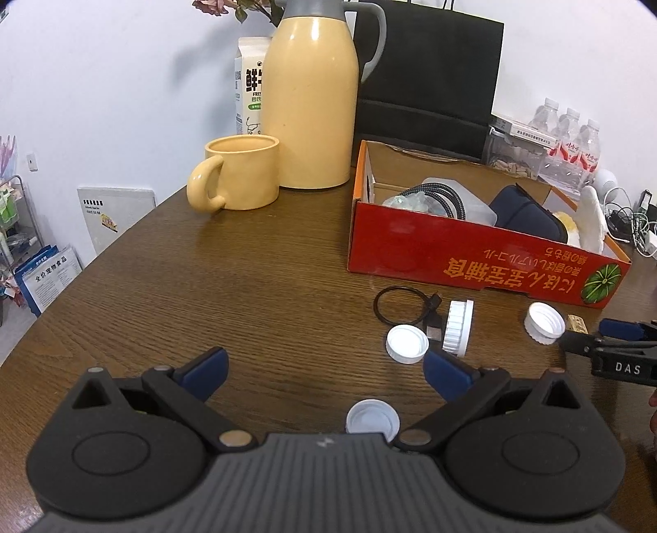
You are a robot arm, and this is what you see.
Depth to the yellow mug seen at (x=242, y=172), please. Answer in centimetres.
33.5cm

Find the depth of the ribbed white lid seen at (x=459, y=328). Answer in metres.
0.187m

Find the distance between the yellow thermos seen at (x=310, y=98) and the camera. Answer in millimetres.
349mm

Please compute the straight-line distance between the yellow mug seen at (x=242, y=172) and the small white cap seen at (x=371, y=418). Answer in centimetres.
29.4cm

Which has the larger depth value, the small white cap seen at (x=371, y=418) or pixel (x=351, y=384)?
pixel (x=351, y=384)

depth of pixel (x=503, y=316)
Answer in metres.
0.244m

